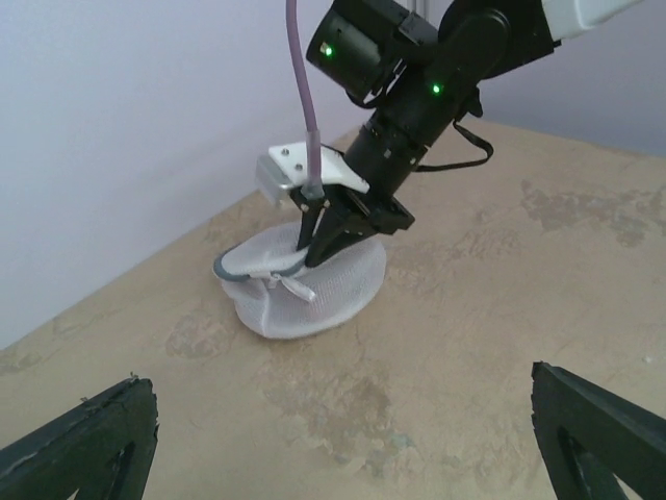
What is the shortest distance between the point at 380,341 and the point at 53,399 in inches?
13.77

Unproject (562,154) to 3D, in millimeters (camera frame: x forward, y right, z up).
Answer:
(636, 360, 152)

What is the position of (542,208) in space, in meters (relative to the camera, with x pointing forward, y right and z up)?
(0.546, 0.281, 0.057)

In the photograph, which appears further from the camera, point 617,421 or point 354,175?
point 354,175

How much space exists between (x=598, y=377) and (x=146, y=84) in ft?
1.895

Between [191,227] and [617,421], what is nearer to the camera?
[617,421]

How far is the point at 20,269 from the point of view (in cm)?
47.0

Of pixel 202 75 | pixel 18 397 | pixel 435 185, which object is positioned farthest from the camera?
pixel 435 185

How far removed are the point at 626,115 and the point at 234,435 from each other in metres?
0.739

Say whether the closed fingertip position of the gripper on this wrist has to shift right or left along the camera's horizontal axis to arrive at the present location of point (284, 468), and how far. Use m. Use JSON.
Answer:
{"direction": "left", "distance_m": 0.043}

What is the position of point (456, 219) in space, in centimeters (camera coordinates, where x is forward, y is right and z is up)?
(55.4, 16.6, 4.4)

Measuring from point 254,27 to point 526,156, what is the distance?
45.6cm

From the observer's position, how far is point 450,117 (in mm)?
307

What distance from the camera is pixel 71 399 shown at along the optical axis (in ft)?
1.385

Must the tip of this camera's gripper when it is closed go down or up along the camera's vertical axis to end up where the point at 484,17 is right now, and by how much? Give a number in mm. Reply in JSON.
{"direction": "up", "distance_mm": 176}

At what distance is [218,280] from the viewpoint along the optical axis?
0.528 metres

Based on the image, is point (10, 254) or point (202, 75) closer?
point (10, 254)

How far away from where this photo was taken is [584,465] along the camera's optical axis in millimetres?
79

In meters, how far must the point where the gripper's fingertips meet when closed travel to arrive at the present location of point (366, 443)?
0.285

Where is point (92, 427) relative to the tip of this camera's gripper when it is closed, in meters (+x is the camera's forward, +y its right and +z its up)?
(-0.023, -0.045, 0.002)

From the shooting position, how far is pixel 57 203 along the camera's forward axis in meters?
0.472

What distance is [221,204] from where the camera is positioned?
2.123ft

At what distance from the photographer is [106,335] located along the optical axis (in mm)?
482

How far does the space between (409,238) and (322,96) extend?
0.332 meters

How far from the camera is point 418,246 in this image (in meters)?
0.525

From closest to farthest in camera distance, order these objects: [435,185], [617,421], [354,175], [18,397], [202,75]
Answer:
[617,421]
[354,175]
[18,397]
[202,75]
[435,185]

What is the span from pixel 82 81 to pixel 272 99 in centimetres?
27.0
